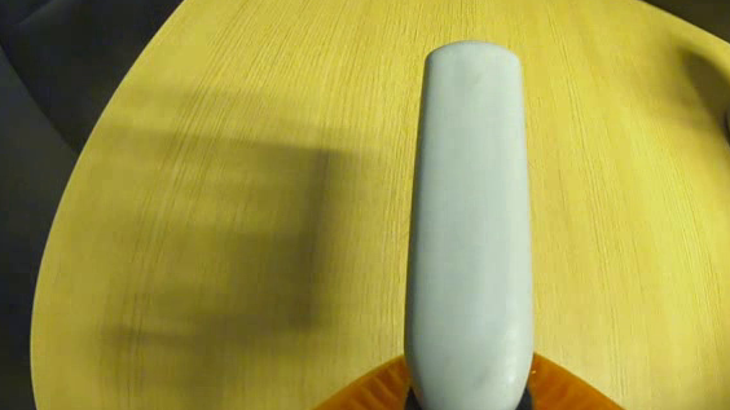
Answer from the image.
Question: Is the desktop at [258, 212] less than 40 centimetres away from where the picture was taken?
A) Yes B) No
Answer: A

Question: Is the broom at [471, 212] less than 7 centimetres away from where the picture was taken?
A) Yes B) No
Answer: B

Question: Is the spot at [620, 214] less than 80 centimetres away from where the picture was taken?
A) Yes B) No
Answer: A

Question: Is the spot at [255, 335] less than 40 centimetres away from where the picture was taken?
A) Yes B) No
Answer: A

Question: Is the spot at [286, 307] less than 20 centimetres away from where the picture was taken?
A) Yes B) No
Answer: B

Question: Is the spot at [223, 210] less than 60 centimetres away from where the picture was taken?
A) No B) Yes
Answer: B

